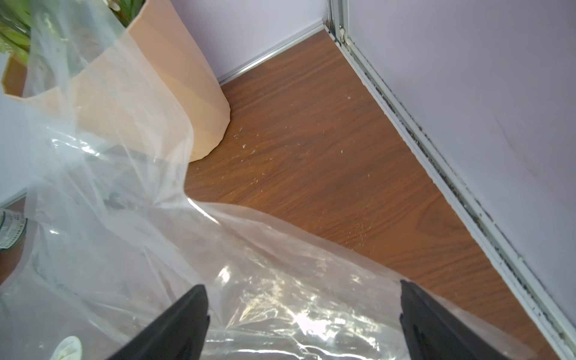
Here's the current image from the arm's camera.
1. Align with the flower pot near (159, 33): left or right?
Left
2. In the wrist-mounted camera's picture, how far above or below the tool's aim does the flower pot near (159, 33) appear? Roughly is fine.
Up 126 mm
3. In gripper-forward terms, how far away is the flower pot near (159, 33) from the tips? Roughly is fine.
209 mm
